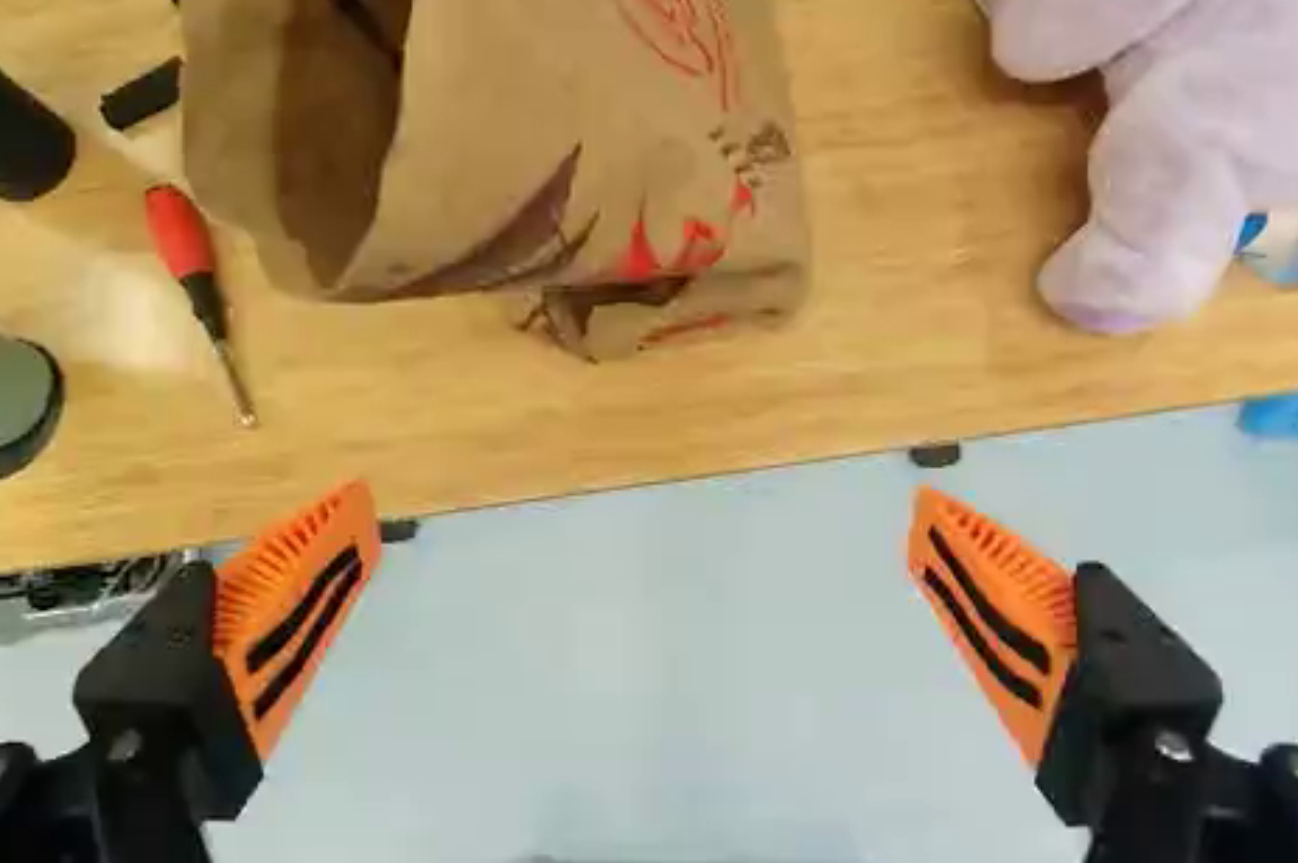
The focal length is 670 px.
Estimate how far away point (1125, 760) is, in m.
0.103
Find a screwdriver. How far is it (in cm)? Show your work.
Pixel: (178, 228)
Opposite edges: (160, 186), (256, 425)
Size in the image = √((256 - 160)² + (425 - 186)²) = 258 px
Physical size ≈ 16.8 cm
Distance = focal length × physical size / size in the image = 670 × 16.8 / 258 = 43.6 cm
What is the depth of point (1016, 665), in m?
0.130
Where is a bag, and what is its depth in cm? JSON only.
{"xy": [477, 9], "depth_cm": 12.0}
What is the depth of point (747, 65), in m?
0.375
